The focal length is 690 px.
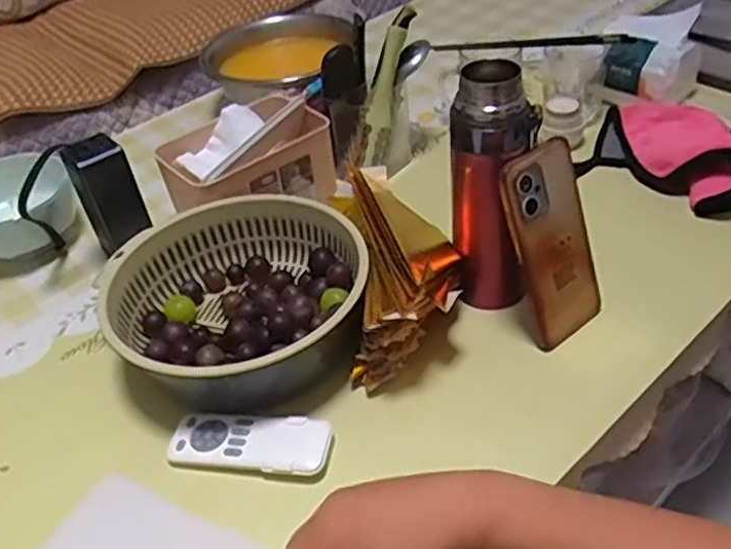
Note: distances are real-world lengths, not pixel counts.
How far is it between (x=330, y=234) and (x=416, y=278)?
16.4 cm

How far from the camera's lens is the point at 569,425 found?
1.870 feet

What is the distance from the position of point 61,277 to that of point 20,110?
2.304 ft

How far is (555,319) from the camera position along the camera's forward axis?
0.572m

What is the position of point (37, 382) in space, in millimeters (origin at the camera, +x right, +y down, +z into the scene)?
(-297, 98, 630)

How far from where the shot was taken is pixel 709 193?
677 mm

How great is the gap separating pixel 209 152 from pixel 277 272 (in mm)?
187

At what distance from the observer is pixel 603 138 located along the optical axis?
0.821 metres

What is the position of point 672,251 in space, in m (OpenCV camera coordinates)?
(0.336, -0.025, 0.745)

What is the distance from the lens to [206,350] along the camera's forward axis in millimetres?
593

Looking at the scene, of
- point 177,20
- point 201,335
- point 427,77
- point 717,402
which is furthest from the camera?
point 177,20

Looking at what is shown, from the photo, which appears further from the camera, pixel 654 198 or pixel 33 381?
pixel 654 198

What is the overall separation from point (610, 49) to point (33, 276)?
696mm

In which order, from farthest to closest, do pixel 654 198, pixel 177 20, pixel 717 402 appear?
pixel 177 20 → pixel 717 402 → pixel 654 198

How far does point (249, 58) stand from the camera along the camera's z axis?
1010 mm

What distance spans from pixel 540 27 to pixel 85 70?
89.8 centimetres

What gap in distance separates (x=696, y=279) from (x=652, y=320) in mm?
77

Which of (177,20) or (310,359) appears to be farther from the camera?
(177,20)

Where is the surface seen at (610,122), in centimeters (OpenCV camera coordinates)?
(29.6, -18.3, 82.7)

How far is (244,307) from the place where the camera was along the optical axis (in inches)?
24.72

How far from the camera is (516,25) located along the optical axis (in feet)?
3.737

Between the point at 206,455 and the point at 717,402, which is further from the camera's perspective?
the point at 717,402

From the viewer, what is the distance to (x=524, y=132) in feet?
1.717
